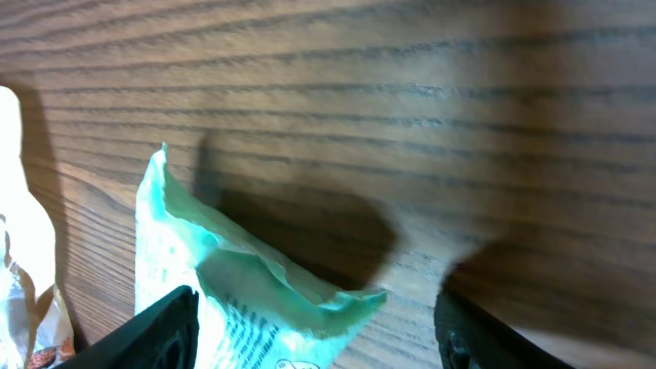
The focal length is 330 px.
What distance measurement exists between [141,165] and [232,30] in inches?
2.74

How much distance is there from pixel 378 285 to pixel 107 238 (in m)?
0.14

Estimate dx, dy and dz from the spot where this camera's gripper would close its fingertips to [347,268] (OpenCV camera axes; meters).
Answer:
(0.008, -0.008, 0.012)

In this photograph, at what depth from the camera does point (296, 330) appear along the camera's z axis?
83mm

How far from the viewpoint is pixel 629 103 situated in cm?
6.5

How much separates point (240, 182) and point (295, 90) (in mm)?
39

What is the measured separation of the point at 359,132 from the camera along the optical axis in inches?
3.55

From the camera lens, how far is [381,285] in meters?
0.10

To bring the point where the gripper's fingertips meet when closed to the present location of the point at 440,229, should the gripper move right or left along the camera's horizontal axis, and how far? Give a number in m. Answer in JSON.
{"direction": "right", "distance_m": 0.031}

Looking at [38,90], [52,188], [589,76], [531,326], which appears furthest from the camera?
[52,188]

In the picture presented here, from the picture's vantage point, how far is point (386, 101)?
0.277 ft

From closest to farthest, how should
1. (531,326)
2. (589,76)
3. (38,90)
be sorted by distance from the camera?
1. (589,76)
2. (531,326)
3. (38,90)

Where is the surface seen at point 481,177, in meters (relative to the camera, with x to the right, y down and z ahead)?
(0.038, -0.001, 0.081)

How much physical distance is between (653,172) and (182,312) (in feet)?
0.36

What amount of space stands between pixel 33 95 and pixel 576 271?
0.691ft

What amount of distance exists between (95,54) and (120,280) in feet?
0.36

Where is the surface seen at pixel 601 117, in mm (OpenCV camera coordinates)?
(57, -14, 68)

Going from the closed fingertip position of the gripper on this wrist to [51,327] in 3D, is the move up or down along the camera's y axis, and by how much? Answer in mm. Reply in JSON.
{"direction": "down", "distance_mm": 50}

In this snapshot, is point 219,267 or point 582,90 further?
point 219,267

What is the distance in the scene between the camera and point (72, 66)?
0.13 meters

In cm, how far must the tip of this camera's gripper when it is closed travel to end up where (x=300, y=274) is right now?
1.5

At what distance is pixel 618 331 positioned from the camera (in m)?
0.08

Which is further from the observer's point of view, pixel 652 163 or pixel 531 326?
pixel 531 326

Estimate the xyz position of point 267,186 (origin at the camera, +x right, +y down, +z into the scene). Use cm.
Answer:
(-1.9, 0.1, 10.9)

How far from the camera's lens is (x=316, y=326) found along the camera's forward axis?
8.4 centimetres

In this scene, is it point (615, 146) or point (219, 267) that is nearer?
point (615, 146)

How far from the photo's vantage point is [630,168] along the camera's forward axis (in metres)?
0.07
